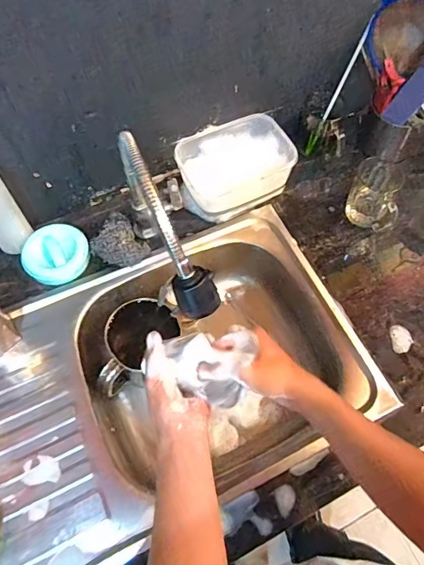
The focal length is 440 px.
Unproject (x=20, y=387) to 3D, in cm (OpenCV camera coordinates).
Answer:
(-30.0, 16.4, 72.5)

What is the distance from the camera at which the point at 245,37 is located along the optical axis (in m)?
0.65

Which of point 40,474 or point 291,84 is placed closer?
point 40,474

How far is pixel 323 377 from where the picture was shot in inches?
28.97

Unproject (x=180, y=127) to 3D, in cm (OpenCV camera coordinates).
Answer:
(-5.4, -26.9, 74.9)

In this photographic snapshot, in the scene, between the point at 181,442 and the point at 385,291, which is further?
the point at 385,291

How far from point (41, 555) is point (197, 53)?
2.341ft

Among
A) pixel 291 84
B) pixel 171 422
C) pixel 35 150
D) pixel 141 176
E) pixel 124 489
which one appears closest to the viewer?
pixel 141 176

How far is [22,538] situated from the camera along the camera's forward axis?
58.3 cm

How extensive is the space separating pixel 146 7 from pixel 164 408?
1.630 feet

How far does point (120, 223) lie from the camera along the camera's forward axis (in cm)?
75.3

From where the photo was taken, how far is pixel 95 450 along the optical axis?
2.040 feet

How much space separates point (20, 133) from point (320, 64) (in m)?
0.51

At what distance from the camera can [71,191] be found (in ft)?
2.54

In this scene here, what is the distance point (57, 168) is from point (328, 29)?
19.82 inches

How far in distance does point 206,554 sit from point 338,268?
1.574 feet

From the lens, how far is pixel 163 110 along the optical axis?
0.70 m

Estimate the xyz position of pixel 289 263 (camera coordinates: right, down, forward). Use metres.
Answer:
(0.134, -0.033, 0.745)

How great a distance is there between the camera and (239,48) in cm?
66.7

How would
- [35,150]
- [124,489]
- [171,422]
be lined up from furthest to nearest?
[35,150] → [124,489] → [171,422]

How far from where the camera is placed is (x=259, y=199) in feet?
2.69

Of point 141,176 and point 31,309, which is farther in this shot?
point 31,309

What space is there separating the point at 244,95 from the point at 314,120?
0.15m
